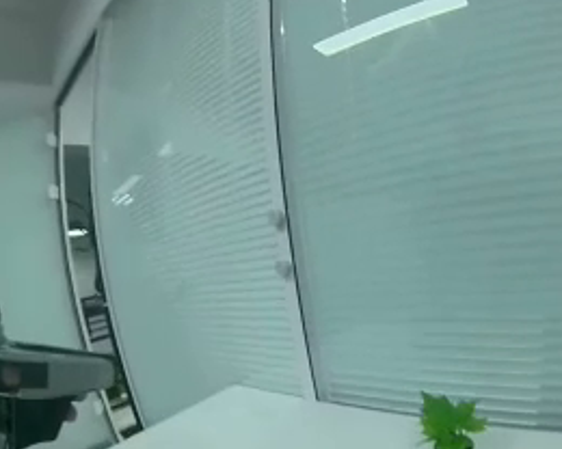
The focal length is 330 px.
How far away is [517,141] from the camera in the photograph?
405mm

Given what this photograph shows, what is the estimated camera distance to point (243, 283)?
78.5 cm

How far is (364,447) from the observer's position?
423 mm

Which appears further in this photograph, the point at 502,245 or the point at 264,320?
the point at 264,320

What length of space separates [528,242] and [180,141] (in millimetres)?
902

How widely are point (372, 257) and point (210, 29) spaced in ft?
2.53

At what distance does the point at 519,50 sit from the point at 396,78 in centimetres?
20.6

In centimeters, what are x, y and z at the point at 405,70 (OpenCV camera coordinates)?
(19.4, -27.4, 53.0)

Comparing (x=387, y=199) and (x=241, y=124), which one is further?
(x=241, y=124)

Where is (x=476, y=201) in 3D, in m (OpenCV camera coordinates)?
(0.291, -0.047, 0.445)

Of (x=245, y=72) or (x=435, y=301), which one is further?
(x=245, y=72)

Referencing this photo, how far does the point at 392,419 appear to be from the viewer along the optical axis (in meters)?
0.48

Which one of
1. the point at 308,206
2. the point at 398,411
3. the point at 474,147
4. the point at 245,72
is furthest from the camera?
the point at 245,72

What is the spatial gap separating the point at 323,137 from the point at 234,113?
0.885 ft

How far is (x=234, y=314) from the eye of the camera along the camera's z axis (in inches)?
32.00

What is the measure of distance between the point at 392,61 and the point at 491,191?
288mm

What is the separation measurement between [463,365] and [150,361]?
114.2cm

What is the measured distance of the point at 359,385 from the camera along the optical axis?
582mm

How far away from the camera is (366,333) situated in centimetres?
57.3

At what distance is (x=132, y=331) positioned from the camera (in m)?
1.27

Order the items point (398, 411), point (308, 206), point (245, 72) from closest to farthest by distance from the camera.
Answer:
point (398, 411) → point (308, 206) → point (245, 72)

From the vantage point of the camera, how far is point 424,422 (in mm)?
324

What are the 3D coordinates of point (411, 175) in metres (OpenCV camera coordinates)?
(0.210, -0.088, 0.519)
